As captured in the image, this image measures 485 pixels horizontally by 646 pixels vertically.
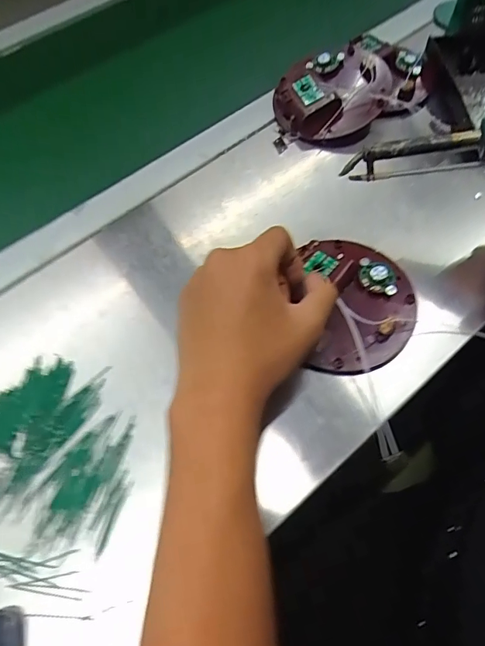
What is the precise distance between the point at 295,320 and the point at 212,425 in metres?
0.089

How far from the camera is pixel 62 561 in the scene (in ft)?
0.981

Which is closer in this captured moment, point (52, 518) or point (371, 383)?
point (52, 518)

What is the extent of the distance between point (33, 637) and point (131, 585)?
63 millimetres

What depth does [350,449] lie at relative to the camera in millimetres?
327

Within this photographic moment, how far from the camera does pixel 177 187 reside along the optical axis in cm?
45.9

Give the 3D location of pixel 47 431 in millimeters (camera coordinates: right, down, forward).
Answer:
(-145, 81, 339)

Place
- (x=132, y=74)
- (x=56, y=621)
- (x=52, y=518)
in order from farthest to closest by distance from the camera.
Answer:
(x=132, y=74) → (x=52, y=518) → (x=56, y=621)

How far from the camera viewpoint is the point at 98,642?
27.7 cm

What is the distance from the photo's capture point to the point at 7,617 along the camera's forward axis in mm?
285

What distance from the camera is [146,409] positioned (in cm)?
34.1

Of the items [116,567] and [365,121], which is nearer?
[116,567]

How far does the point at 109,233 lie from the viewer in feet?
1.416

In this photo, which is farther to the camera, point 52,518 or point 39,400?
point 39,400

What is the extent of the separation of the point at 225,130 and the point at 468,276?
29.9cm

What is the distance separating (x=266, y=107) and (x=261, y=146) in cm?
7.0

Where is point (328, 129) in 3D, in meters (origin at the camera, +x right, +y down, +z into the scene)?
(0.088, -0.196, 0.463)

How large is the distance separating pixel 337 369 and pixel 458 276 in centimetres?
14.2

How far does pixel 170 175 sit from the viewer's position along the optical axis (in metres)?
0.460

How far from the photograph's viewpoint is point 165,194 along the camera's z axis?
0.455m

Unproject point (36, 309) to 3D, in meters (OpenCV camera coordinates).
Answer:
(-0.189, -0.012, 0.419)

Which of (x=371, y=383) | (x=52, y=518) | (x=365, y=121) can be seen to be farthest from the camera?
(x=365, y=121)

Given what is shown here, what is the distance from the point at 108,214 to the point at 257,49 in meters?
0.206
